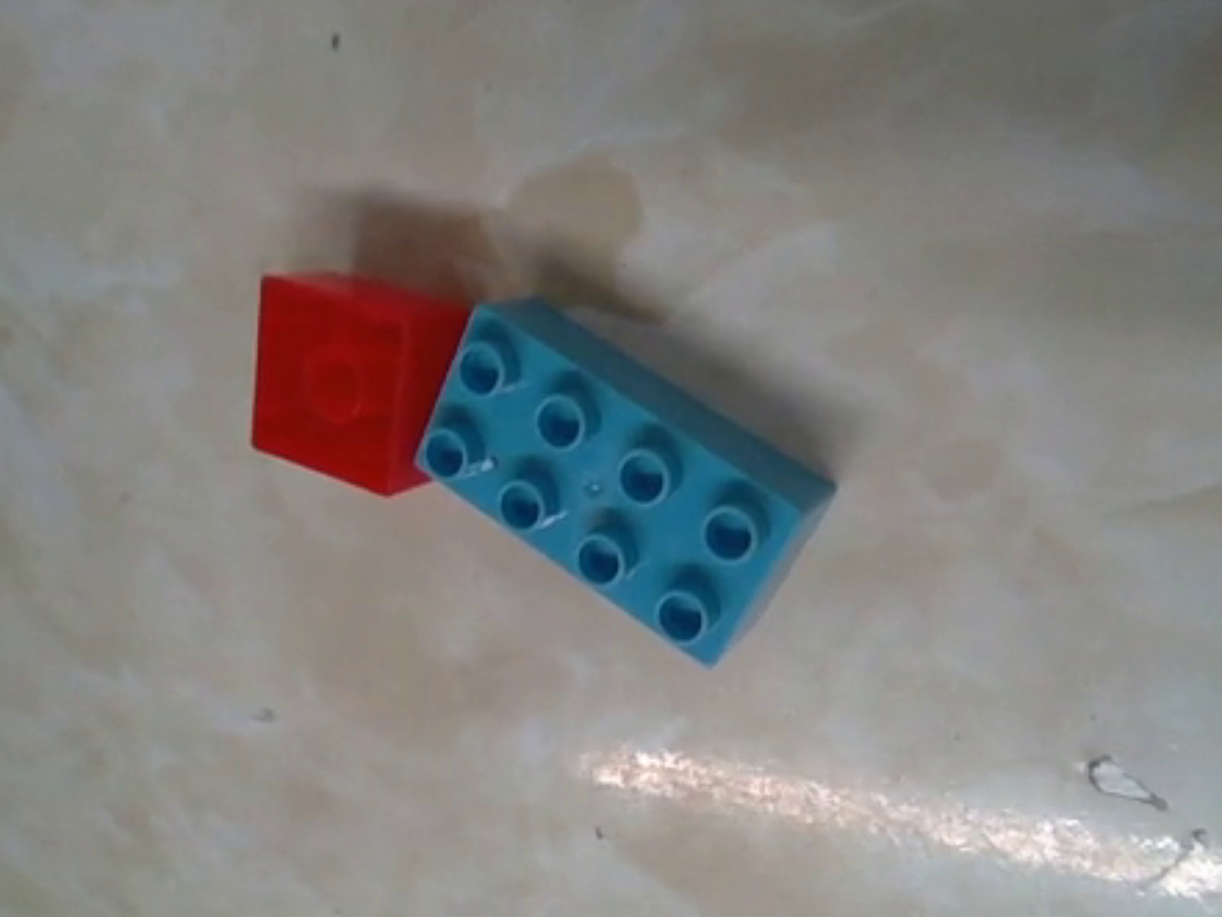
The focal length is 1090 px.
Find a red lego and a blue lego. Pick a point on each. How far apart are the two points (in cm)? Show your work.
Red lego: at (350, 347), depth: about 18.5 cm
Blue lego: at (608, 469), depth: about 17.5 cm
Gap in the image plane: about 4.9 cm
Depth gap = 18.5 - 17.5 = 1.0 cm
Straight-line distance = sqrt(gap in the image plane^2 + depth gap^2) = sqrt(4.9^2 + 1.0^2) = 5.0 cm
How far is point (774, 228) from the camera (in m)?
0.17
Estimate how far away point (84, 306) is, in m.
0.24
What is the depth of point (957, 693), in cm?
18.0
